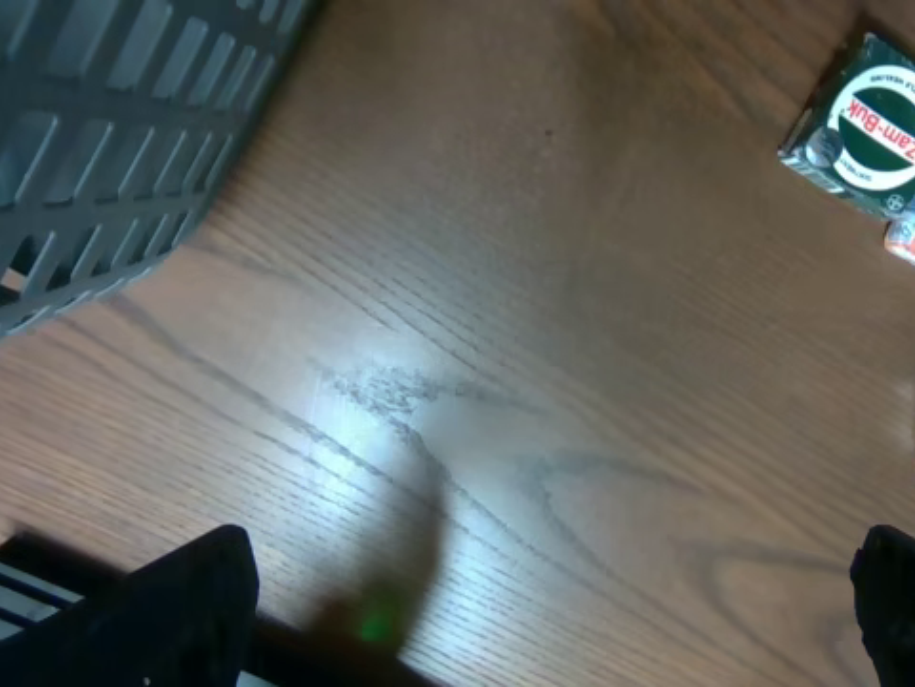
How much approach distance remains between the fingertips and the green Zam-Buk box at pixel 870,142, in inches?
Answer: Still 9.1 in.
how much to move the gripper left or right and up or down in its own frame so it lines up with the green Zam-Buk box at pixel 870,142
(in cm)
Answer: Aligning the claw with the green Zam-Buk box at pixel 870,142 in the gripper's own frame takes 15.1 cm right and 3.1 cm up.
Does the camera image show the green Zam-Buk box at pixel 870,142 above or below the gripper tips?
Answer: The green Zam-Buk box at pixel 870,142 appears above the gripper tips in the camera image.
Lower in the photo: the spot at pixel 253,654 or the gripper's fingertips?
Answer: In the photo, the spot at pixel 253,654 appears lower than the gripper's fingertips.
